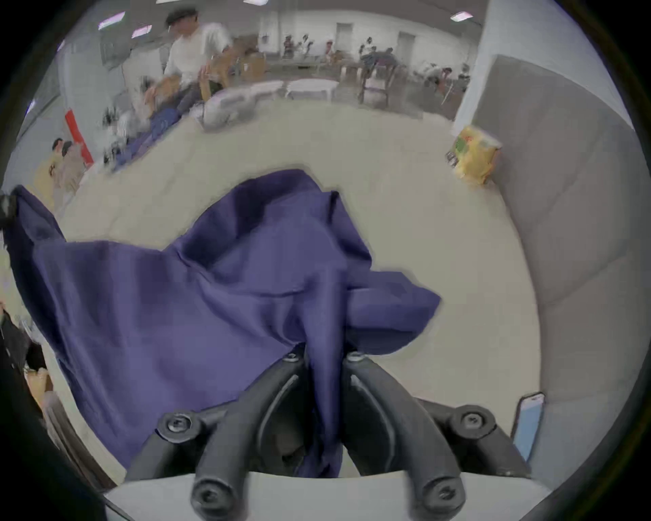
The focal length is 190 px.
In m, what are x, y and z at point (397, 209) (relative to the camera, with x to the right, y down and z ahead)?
(0.103, -0.074, 0.260)

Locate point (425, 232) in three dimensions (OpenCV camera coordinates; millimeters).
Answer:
(138, -40, 243)

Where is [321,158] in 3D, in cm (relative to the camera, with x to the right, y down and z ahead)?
(-0.7, -18.4, 31.5)

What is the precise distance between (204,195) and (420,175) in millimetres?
384

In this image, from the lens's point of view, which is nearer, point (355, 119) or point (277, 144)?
point (277, 144)

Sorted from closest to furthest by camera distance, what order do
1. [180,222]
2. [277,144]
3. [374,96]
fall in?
[180,222] → [277,144] → [374,96]

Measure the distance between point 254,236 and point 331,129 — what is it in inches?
14.05

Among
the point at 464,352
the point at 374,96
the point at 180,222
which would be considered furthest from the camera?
the point at 374,96

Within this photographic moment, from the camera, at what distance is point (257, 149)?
330mm

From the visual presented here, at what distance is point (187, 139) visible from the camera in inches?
15.49

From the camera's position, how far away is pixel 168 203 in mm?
259

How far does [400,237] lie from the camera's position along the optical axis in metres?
0.235

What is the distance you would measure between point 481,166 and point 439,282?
0.316 meters

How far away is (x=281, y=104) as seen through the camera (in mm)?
507

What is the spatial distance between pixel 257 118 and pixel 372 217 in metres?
0.469

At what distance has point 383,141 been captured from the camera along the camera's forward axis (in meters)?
0.367

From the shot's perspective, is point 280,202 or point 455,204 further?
point 455,204

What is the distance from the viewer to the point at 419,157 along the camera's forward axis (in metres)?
0.348

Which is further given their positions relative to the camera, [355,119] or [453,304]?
[355,119]

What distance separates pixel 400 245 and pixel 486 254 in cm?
15.6

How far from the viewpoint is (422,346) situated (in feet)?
0.561

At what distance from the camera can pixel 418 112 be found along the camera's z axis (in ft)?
6.729

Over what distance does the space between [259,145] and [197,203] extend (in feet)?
0.607
